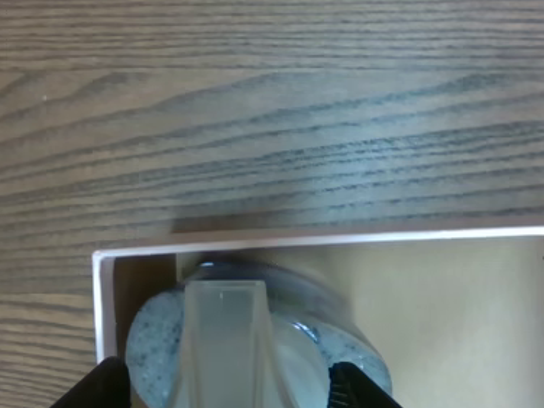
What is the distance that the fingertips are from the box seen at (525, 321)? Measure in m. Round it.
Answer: About 0.19 m.
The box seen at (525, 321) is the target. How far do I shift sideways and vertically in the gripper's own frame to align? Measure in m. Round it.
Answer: 0.14 m to the right; 0.07 m down.
